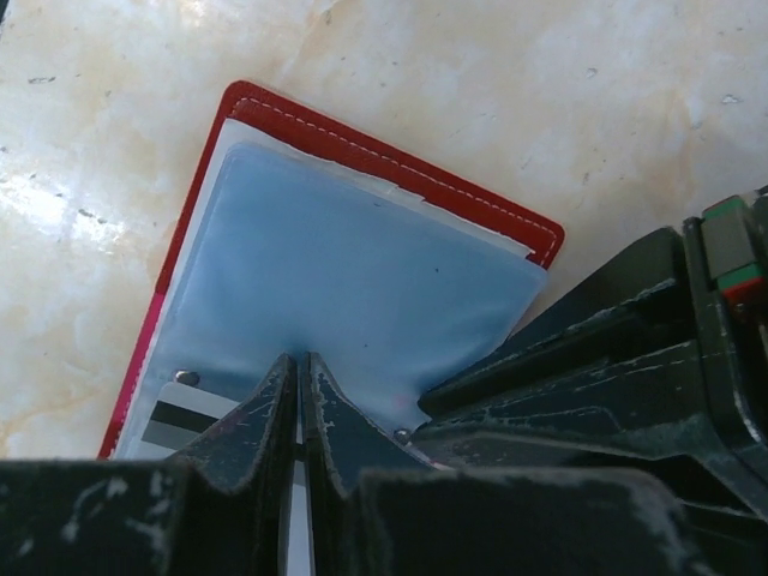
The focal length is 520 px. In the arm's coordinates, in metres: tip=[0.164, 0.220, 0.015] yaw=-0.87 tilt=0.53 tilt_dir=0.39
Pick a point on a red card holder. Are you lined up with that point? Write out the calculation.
Red card holder: at (275, 114)
Where the gripper would land: (295, 353)
Error right in the image ≈ -0.005 m
Error up in the image ≈ 0.067 m
Image right, in the arm's axes = (cos(yaw), sin(yaw)) = (cos(-0.87), sin(-0.87)) = (0.645, -0.764)
Image up, in the arm's axes = (-sin(yaw), cos(yaw)) = (0.764, 0.645)
Move = error right × image right + error up × image up = -0.005 × (0.645, -0.764) + 0.067 × (0.764, 0.645) = (0.048, 0.047) m
New position = tip + move = (0.164, 0.220) + (0.048, 0.047) = (0.212, 0.267) m
Length of the move = √(0.048² + 0.047²) = 0.067 m
Lined up (within 0.02 m)? 0.067 ≥ 0.02, so no
